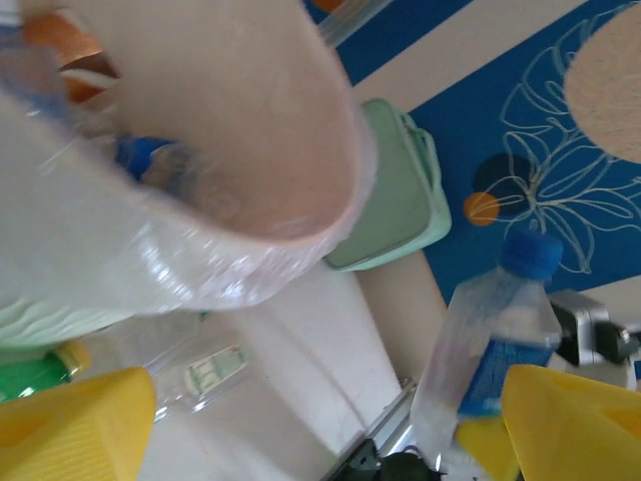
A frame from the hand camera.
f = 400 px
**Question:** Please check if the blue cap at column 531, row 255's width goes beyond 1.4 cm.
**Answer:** yep

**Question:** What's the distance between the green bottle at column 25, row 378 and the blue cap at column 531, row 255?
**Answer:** 35 cm

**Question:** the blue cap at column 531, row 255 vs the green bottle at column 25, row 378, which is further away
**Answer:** the green bottle

